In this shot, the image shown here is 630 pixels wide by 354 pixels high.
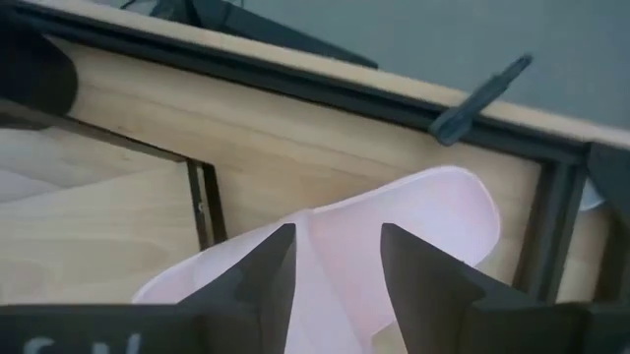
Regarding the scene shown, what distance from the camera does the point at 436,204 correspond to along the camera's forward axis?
0.25m

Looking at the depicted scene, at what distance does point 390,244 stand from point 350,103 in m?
0.18

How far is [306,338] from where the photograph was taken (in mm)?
169

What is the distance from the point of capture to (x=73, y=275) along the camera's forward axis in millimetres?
223

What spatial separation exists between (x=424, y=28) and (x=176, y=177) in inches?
39.71

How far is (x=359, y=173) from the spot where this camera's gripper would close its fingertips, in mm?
155

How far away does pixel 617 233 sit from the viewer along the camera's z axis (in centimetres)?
23.0

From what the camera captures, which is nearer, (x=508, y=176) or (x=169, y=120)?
(x=508, y=176)

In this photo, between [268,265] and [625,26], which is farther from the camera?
[625,26]

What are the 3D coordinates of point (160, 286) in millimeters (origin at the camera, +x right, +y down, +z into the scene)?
(-91, 65, 192)

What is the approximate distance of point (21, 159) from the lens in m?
0.29

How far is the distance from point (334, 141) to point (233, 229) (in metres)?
0.11

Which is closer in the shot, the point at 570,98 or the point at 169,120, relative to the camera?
the point at 169,120

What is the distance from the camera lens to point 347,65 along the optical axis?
26.4 cm

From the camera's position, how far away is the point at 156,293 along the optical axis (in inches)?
7.50

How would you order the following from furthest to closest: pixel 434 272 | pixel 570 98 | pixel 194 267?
pixel 570 98
pixel 194 267
pixel 434 272

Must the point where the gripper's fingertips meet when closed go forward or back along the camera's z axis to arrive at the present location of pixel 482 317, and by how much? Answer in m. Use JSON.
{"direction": "back", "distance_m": 0.055}

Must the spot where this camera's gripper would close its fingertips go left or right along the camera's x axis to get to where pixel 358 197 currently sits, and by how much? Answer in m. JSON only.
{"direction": "right", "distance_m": 0.025}

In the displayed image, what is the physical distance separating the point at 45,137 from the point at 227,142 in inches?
6.76

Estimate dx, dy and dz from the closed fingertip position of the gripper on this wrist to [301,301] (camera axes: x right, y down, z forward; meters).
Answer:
(-0.016, 0.049, 0.066)

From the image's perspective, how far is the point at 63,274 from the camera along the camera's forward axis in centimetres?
22.3

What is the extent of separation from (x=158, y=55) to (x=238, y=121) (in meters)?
0.09

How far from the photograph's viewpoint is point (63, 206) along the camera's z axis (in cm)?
22.9

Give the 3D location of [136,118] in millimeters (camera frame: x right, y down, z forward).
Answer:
(-156, -54, 282)

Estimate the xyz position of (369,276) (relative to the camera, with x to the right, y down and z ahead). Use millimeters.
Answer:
(43, 73, 237)

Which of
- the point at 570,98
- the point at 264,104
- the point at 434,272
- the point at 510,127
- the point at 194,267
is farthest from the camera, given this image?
the point at 570,98

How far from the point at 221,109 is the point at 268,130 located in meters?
0.05
